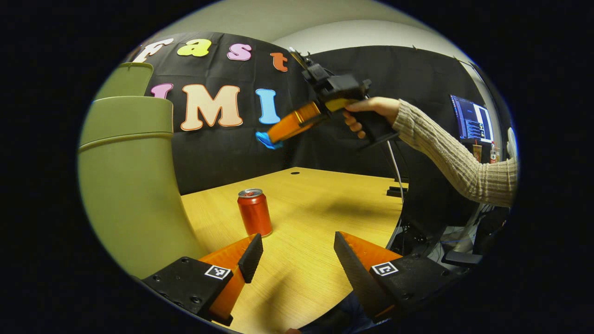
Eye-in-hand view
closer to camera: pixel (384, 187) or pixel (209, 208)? pixel (209, 208)
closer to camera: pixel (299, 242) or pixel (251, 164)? pixel (299, 242)
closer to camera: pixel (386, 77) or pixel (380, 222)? pixel (380, 222)
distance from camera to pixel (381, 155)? 815 mm
